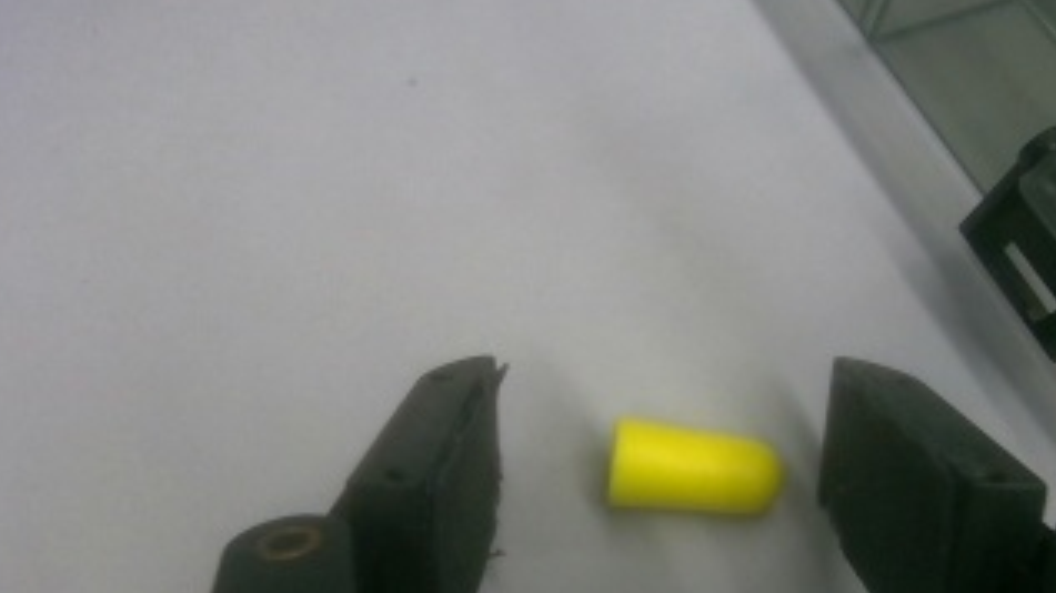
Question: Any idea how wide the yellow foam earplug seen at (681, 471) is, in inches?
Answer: 0.4 in

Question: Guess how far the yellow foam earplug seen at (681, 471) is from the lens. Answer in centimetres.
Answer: 10.0 cm

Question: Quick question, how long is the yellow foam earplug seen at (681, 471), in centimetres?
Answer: 2.4 cm

